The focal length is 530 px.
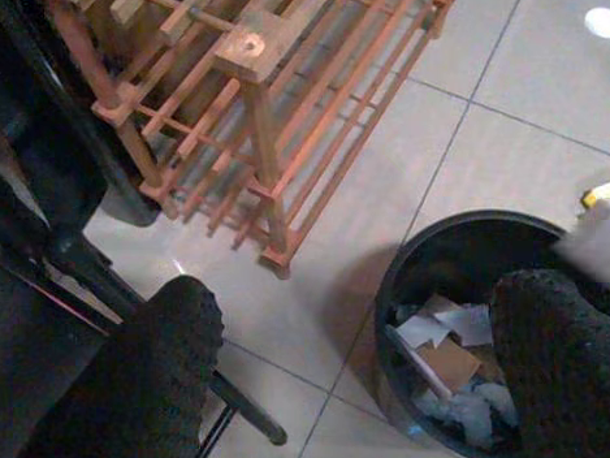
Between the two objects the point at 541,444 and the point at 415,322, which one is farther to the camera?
the point at 415,322

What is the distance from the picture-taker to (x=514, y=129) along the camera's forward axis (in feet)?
2.752

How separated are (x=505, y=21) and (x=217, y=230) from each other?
60.8 cm

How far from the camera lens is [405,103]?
859 mm

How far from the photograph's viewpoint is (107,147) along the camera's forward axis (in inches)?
23.78

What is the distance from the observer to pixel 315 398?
0.684 metres

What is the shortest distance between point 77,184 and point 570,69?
0.790 metres

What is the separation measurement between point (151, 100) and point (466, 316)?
463 millimetres

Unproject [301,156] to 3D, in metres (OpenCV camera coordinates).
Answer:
(-0.005, -0.074, 0.553)

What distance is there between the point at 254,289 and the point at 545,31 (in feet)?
2.167

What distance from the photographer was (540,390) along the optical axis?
0.077 meters

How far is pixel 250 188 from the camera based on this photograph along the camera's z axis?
52.7cm

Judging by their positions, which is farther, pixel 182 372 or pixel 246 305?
pixel 246 305

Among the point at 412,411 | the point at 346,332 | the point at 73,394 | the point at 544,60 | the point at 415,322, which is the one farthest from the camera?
the point at 544,60

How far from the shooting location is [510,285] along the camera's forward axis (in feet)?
0.308

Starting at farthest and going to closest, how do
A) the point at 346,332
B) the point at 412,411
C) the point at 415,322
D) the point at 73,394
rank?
1. the point at 346,332
2. the point at 415,322
3. the point at 412,411
4. the point at 73,394

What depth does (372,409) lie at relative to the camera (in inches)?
26.71

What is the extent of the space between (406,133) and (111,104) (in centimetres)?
46.4

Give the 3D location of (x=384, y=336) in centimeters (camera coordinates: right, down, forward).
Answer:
(7.5, 10.2, 49.2)

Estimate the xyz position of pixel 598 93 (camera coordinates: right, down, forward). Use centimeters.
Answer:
(47.7, -22.0, 86.1)

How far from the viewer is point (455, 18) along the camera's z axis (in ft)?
3.029

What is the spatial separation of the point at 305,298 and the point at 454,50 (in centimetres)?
49.6
